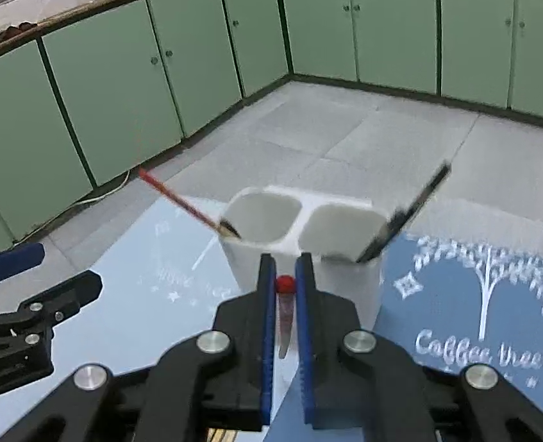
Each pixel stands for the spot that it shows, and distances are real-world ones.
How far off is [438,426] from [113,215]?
1592 mm

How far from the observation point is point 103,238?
1411mm

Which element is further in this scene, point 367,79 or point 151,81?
point 367,79

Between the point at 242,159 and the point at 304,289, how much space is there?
5.295 ft

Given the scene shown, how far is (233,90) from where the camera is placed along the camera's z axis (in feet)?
6.444

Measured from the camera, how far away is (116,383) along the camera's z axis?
7.3cm

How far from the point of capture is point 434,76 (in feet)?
5.603

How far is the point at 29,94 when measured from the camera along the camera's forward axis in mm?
1210

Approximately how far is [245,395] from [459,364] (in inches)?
13.03

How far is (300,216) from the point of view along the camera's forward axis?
348 millimetres

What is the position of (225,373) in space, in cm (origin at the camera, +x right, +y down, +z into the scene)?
(-1.0, 3.2, 7.9)

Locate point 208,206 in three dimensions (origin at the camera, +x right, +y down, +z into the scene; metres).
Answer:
(-0.094, -0.020, 0.581)

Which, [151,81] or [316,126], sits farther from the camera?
[316,126]

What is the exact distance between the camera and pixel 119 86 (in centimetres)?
147.1

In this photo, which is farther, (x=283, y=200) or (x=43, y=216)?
(x=43, y=216)

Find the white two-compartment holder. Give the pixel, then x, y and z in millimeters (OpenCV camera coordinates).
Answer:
(345, 276), at (58, 45, 307)

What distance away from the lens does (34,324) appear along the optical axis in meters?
0.161

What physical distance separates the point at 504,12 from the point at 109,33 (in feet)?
5.425

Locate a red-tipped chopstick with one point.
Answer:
(285, 303)
